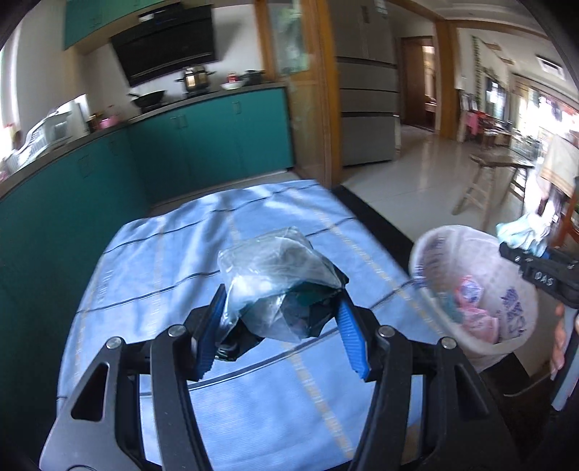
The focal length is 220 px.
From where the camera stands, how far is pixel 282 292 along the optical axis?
0.091 m

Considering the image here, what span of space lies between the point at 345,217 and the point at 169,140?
61.87 inches

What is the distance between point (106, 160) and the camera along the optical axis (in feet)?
3.139

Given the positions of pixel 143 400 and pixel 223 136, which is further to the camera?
pixel 223 136

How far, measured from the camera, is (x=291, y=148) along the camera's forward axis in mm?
1789

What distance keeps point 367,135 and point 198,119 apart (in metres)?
1.404

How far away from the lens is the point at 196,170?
164.3 cm

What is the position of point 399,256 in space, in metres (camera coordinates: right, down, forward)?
(0.567, 0.110, 0.947)

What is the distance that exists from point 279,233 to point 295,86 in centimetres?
162.1

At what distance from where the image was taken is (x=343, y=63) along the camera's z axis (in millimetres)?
1308

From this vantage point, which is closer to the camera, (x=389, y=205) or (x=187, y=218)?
(x=187, y=218)

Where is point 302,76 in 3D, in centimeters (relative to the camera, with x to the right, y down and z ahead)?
(14.7, -103.9, 120.6)

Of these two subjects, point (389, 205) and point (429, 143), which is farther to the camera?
point (429, 143)

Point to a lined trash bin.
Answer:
[470,286]

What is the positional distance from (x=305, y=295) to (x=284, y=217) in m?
0.329

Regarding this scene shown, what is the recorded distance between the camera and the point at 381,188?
1516 mm

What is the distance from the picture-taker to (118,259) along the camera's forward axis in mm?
366

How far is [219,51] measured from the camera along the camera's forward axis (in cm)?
151.9

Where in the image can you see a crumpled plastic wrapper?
(275, 279)
